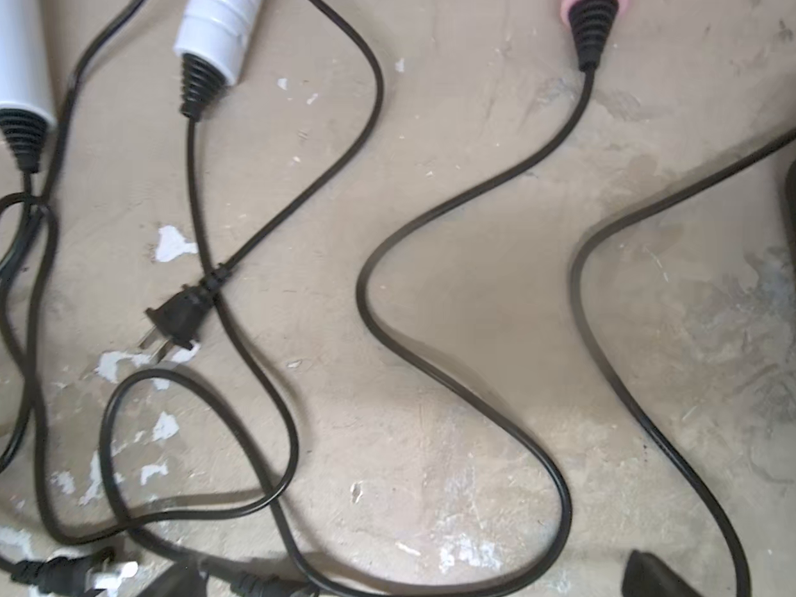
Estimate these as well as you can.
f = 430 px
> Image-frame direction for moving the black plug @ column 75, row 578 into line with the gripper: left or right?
right
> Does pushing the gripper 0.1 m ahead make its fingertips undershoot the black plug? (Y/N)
N
